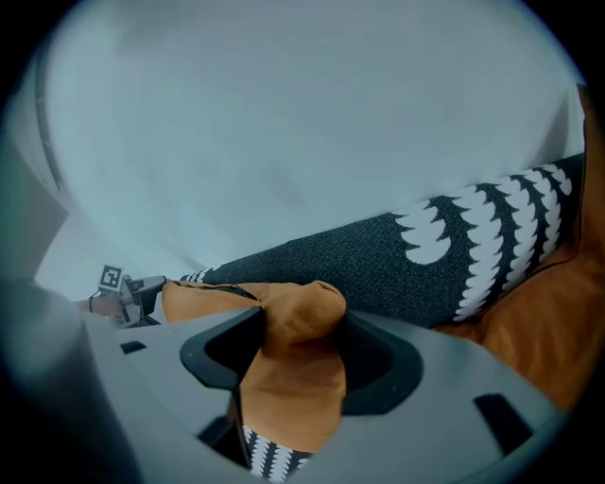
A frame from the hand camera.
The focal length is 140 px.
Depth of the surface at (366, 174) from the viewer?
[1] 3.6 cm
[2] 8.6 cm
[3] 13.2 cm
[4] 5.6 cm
[3] 13.2 cm
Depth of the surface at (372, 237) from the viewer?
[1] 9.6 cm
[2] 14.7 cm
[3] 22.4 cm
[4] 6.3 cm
[2] 14.7 cm
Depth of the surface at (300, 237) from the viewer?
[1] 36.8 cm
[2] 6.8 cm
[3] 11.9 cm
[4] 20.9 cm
[4] 20.9 cm
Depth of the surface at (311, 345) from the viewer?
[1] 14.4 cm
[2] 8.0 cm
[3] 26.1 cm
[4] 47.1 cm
[2] 8.0 cm
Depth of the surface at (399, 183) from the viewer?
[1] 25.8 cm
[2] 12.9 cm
[2] 12.9 cm
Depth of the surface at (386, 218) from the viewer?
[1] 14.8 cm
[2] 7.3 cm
[1] 14.8 cm
